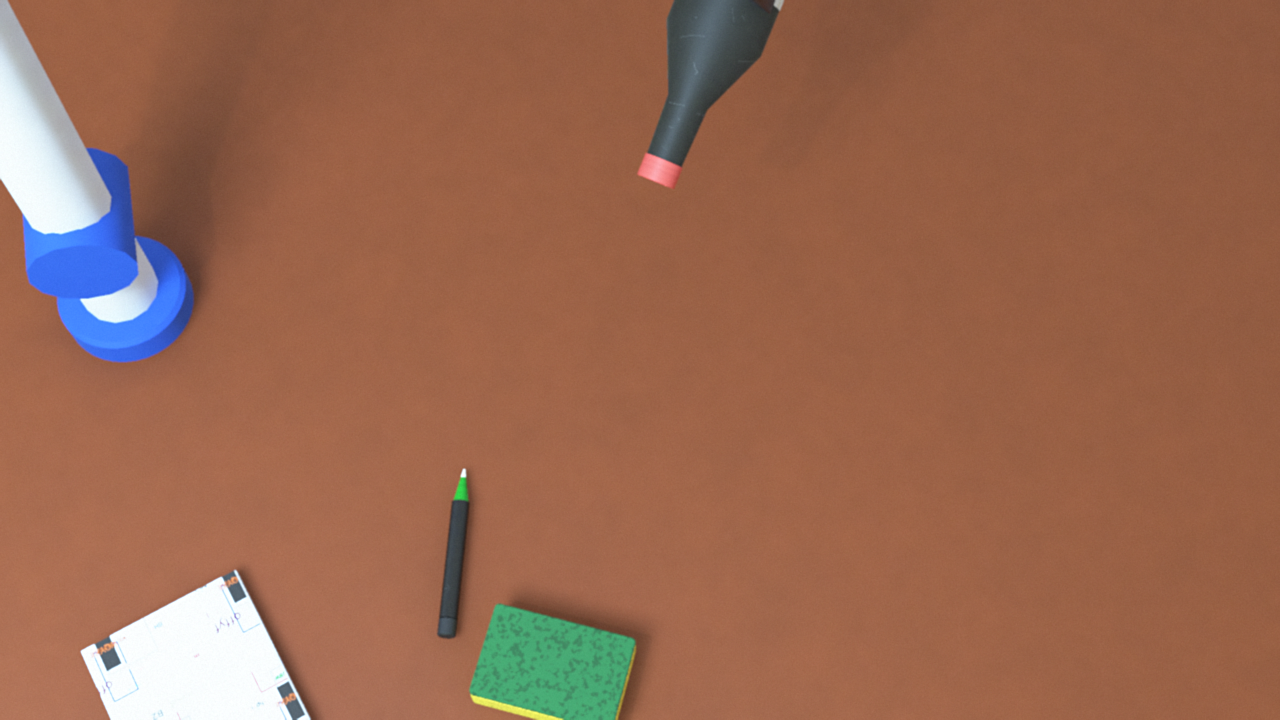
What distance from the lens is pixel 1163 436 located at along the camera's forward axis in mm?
1350

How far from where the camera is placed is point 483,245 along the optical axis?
4.675 feet

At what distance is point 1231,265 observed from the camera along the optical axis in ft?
4.660

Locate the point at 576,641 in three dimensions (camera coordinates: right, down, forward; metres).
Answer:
(-0.050, 0.220, 1.239)

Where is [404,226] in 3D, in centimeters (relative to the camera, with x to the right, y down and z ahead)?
(-21.3, -12.0, 143.3)

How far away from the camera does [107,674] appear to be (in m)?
1.245

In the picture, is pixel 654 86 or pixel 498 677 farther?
pixel 654 86

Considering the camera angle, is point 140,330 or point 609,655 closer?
point 609,655

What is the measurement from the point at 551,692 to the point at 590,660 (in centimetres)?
3.9

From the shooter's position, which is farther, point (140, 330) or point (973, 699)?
point (140, 330)

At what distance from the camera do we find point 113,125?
147.7cm

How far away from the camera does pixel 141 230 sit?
4.690ft

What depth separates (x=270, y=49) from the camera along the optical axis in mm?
1514

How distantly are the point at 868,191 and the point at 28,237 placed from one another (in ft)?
2.362

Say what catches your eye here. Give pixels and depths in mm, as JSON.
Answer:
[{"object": "marker", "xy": [454, 562], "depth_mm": 1284}]

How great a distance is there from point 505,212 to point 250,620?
427 millimetres

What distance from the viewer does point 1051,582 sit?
1295 millimetres

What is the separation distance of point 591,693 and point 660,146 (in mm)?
421
